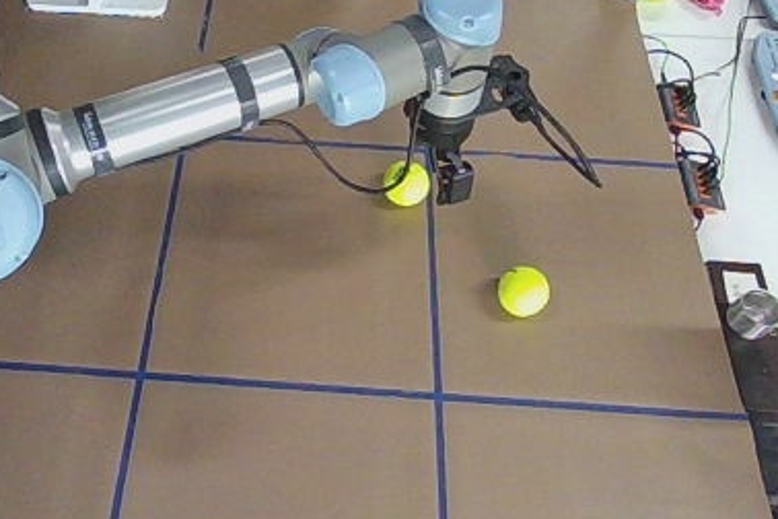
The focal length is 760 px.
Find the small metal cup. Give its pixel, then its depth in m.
(758, 314), 1.081 m
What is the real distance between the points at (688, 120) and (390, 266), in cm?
66.9
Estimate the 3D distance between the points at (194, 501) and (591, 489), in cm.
49.0
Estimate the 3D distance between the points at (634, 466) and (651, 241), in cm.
33.8
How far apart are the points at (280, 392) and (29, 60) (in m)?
0.74
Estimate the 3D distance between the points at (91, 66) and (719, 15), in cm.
126.4
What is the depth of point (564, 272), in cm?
111.2
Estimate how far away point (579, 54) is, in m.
1.36
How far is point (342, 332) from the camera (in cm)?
105.6
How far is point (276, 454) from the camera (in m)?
0.96
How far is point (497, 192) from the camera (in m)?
1.19
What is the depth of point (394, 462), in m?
0.96
